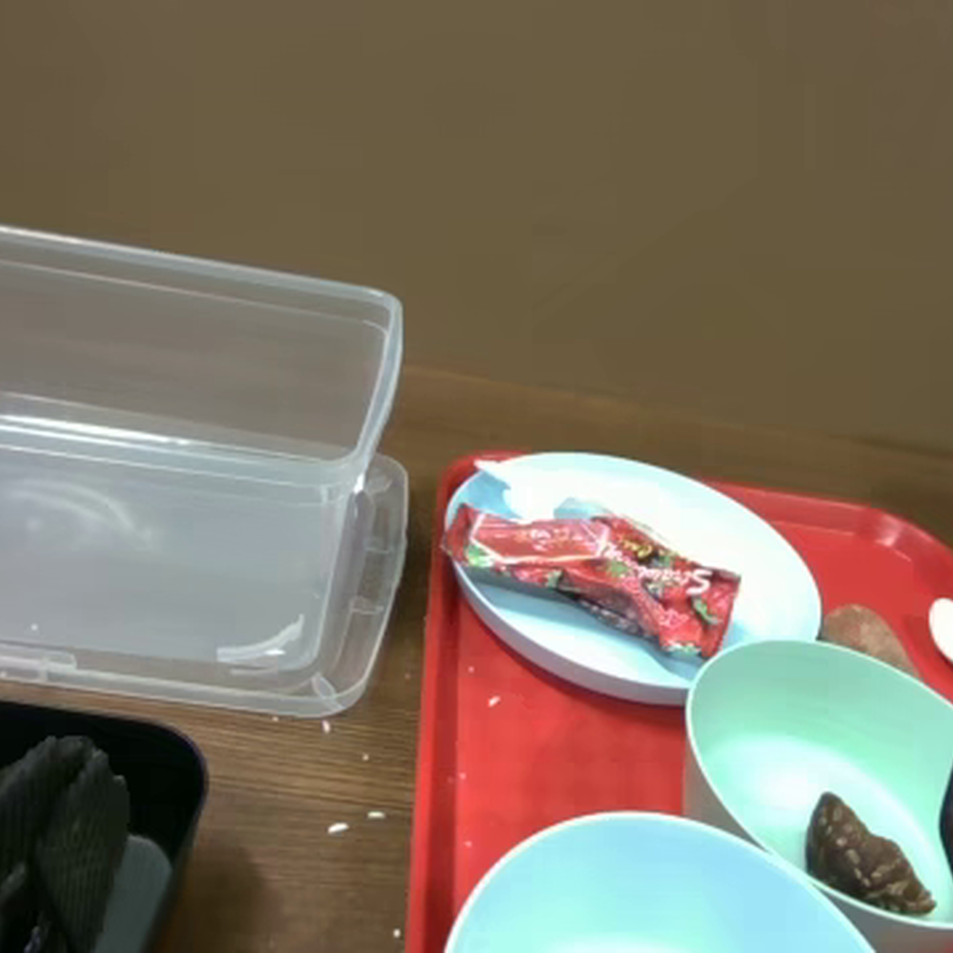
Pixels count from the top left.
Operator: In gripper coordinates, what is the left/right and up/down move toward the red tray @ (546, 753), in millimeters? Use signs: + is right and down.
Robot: (5, 162)
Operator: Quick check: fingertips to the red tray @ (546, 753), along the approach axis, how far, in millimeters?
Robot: 174
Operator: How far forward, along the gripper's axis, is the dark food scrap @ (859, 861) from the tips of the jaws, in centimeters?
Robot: 12.7
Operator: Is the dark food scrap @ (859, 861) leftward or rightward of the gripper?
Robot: right
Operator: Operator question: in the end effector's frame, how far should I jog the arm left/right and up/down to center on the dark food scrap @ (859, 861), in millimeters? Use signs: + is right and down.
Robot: (108, 165)
